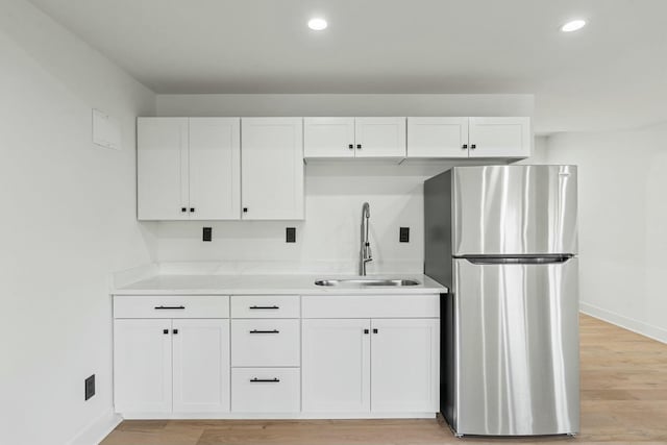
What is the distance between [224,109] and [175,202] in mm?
847

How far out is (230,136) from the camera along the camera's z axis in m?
2.85

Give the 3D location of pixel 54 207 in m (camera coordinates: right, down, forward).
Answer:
(-1.39, -0.07, 2.01)

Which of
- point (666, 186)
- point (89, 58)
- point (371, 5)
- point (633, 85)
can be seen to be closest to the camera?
point (371, 5)

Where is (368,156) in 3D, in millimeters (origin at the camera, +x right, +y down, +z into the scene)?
(247, -465, 2859)

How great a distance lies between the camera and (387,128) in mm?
2846

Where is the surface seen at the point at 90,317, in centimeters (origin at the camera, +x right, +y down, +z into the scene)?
(-139, 54, 231)

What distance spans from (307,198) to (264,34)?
4.40 feet

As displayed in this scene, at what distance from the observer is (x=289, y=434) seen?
2.47 meters

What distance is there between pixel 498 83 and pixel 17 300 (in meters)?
3.15

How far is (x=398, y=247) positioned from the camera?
10.6 feet

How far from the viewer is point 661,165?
4301mm

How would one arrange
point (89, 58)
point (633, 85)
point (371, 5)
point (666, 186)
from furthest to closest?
1. point (666, 186)
2. point (633, 85)
3. point (89, 58)
4. point (371, 5)

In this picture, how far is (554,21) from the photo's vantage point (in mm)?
2031

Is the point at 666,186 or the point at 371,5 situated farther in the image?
the point at 666,186

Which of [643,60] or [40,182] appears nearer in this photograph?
[40,182]

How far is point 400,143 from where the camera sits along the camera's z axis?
285 cm

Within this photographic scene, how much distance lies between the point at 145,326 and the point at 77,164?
105 centimetres

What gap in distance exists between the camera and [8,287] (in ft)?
5.70

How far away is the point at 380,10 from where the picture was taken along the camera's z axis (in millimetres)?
1927

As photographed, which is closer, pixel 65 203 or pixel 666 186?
pixel 65 203

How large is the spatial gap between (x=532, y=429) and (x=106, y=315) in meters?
2.65

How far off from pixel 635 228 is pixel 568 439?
324 cm
